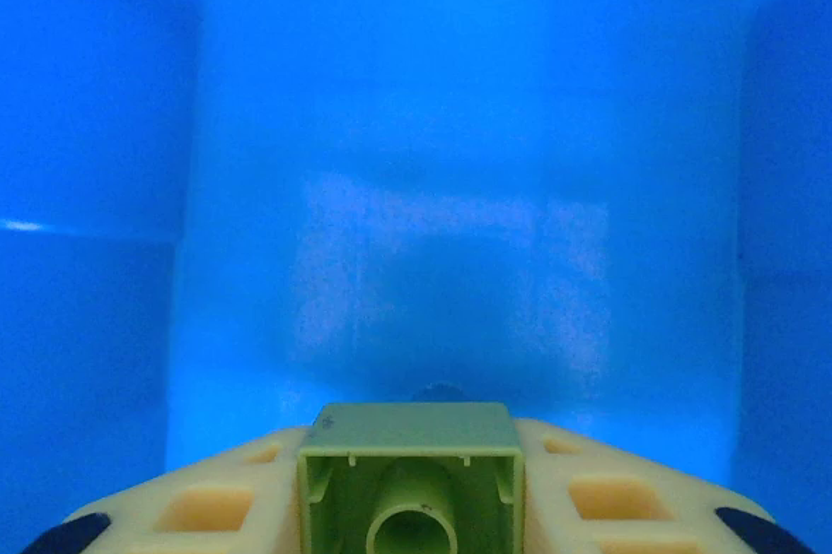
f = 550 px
Please say distance from gripper finger tip until the green brick. Report lengths in centimetres.
1.6 centimetres
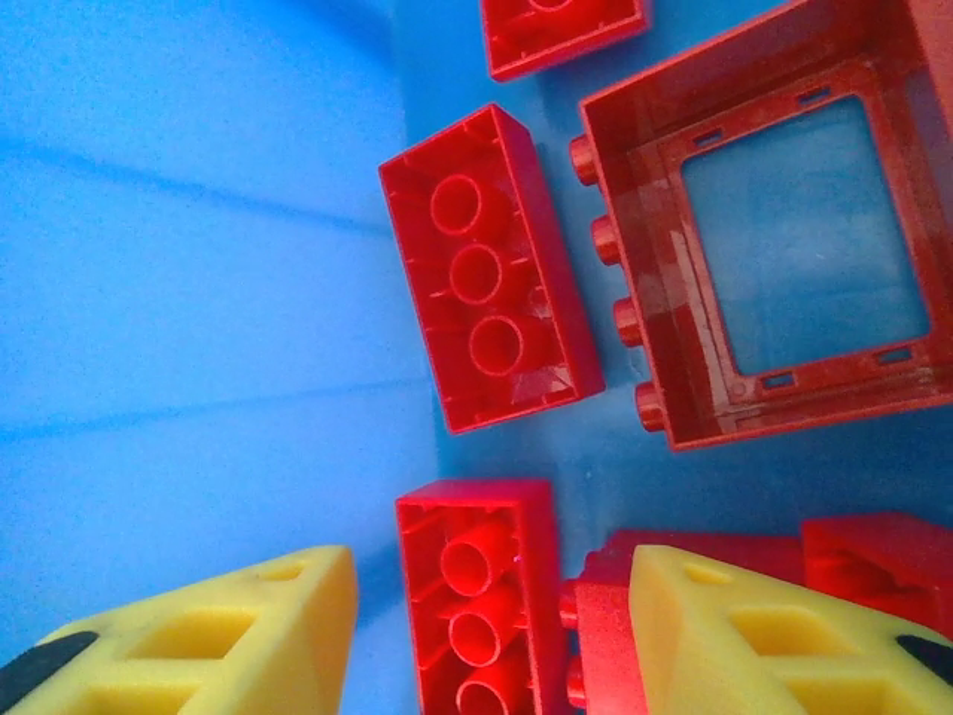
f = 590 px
Please say distance from gripper finger tip until the bright blue plastic tray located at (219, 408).
A. 2.1 centimetres B. 5.5 centimetres C. 3.4 centimetres
B
